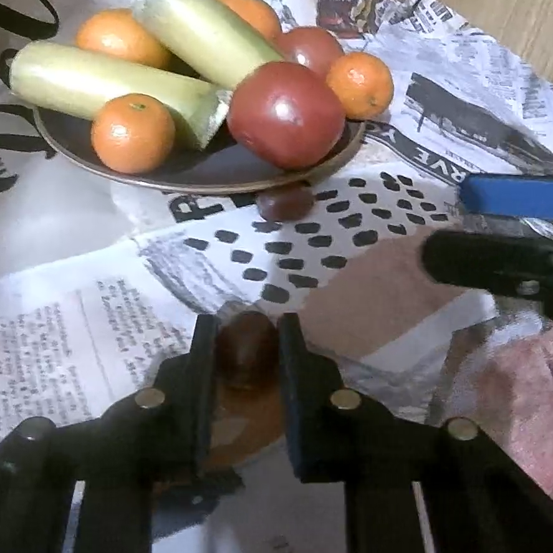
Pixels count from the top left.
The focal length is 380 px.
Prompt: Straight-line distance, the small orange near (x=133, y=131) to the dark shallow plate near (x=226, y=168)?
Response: 5.3 cm

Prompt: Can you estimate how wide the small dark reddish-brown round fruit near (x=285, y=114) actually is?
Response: 4.6 cm

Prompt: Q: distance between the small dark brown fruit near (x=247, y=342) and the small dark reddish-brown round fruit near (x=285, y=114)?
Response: 8.6 cm

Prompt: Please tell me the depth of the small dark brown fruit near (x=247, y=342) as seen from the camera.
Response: 11.2 cm

